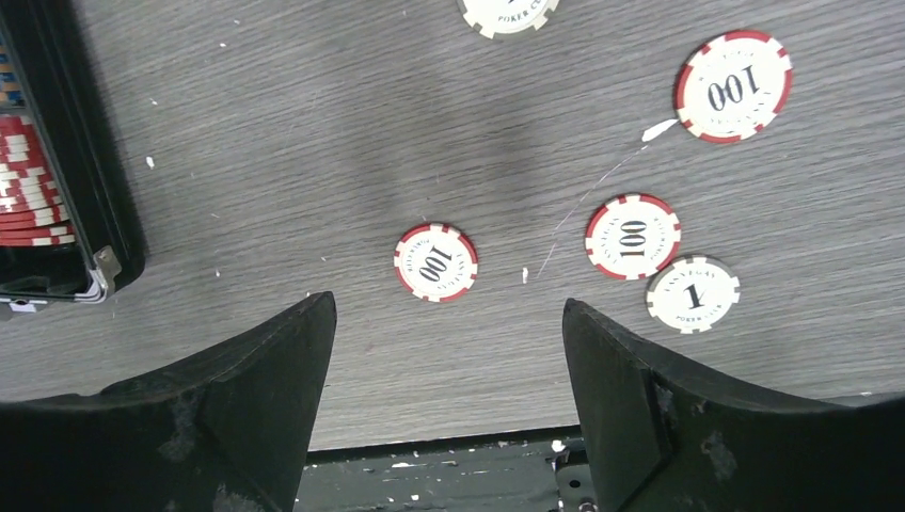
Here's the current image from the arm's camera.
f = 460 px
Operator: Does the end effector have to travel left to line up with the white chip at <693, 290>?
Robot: Nope.
